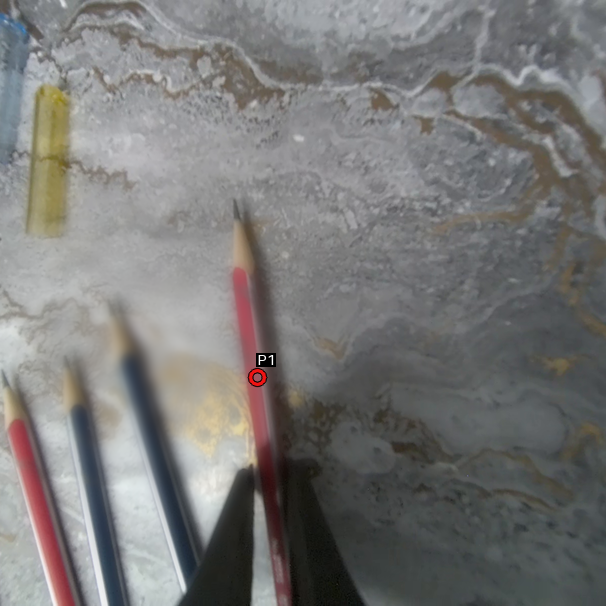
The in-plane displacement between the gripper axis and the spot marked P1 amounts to 0.6 cm to the left and 2.4 cm up.
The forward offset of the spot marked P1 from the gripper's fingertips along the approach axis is 1.6 cm.
